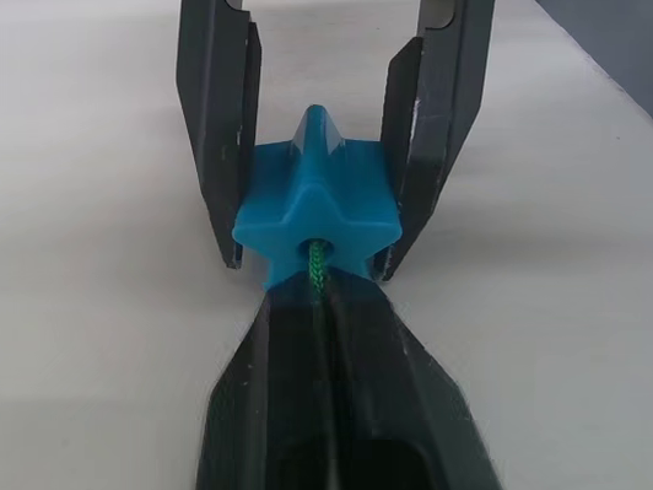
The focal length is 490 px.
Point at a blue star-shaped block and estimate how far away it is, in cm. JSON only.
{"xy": [318, 187], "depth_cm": 8.5}
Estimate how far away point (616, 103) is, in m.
0.153
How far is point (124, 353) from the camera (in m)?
0.099
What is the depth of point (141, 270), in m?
0.114
